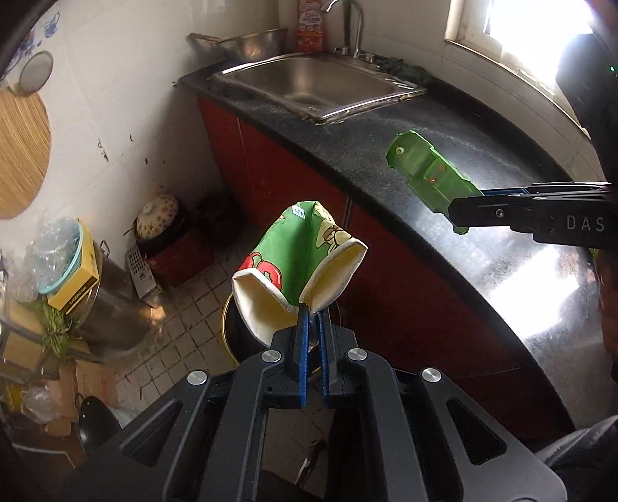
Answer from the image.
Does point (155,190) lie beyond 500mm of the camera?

Yes.

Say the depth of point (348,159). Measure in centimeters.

Estimated at 30.0cm.

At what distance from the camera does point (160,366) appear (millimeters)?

806mm or so.

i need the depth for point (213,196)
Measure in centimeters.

103.3cm or so.

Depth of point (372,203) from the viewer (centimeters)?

It's 27.1cm away.

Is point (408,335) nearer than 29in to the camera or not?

Yes.

